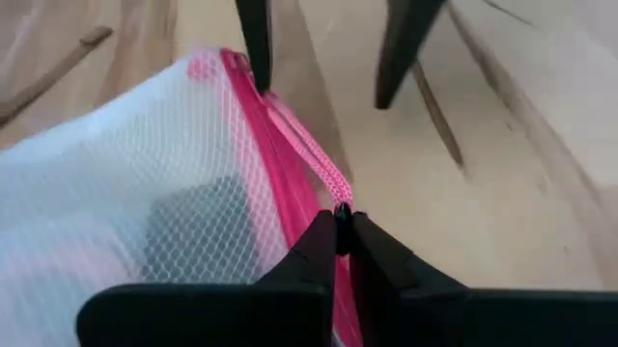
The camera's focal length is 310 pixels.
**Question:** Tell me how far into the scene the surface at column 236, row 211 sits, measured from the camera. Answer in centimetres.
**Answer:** about 12.6 centimetres

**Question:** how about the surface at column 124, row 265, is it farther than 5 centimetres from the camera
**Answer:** yep

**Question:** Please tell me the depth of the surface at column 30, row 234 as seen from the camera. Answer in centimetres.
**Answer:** about 12.2 centimetres

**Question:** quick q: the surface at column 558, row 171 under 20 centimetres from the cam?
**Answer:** yep

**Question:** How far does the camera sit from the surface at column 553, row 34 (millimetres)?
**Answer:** about 163 millimetres

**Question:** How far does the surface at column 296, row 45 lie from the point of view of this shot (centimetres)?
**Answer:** about 20.3 centimetres

